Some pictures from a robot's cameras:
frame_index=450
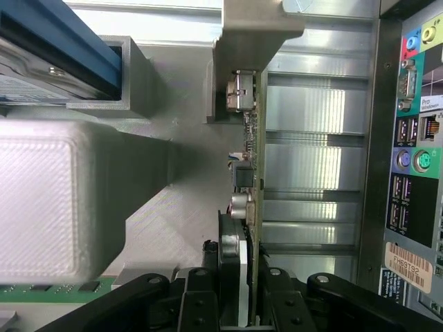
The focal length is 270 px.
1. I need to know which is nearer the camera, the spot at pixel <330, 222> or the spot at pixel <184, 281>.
The spot at pixel <184, 281>
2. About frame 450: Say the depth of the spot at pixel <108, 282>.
17.8 cm
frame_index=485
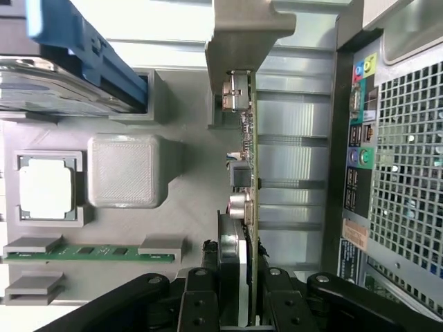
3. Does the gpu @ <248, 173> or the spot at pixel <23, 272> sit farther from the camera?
The spot at pixel <23, 272>
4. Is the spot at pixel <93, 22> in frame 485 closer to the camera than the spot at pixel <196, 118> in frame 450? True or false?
False
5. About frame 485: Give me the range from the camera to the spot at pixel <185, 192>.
24.5 cm
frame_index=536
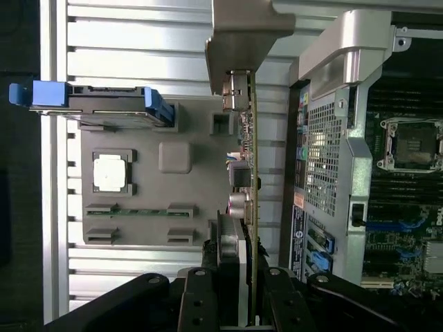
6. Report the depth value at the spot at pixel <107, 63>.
37.9 cm
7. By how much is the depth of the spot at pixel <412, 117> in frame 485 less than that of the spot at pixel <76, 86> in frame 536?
6.9 cm
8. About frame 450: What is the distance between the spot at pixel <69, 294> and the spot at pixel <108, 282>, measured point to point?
2.3 cm
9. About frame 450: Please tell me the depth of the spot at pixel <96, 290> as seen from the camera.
17.0 cm
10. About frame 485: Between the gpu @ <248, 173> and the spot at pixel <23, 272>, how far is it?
24.3 cm
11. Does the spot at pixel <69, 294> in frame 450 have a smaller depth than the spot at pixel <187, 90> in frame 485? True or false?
True
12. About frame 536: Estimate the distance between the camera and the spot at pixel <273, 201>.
39.8 cm
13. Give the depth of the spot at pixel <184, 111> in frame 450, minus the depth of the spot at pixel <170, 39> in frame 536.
-19.7 cm
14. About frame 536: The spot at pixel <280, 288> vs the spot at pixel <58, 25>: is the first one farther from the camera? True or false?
False
